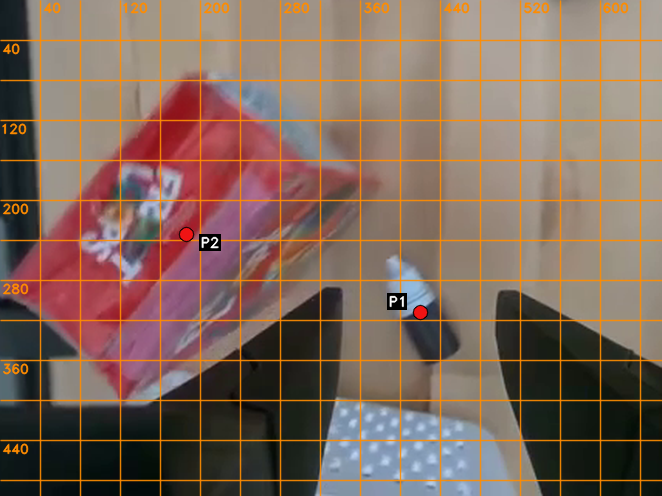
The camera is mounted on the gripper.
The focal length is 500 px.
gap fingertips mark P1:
11 centimetres
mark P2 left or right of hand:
left
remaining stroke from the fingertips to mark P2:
1 centimetre
